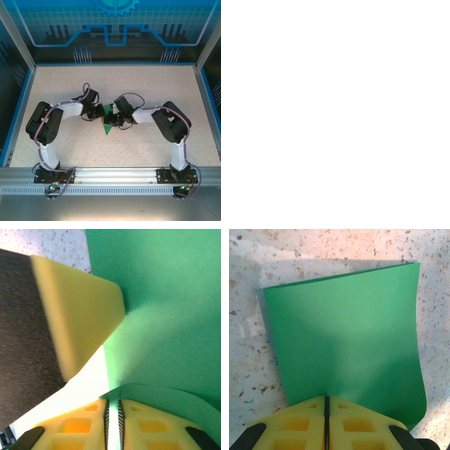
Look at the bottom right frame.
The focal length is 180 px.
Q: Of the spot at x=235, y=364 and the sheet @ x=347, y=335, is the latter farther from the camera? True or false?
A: True
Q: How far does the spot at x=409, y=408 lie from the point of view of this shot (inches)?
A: 5.6 in
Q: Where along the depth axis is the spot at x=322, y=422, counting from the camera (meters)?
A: 0.064 m
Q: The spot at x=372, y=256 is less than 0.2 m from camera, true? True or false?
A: True
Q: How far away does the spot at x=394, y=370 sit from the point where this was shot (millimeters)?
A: 123 mm
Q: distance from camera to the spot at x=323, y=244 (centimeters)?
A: 7.6 cm
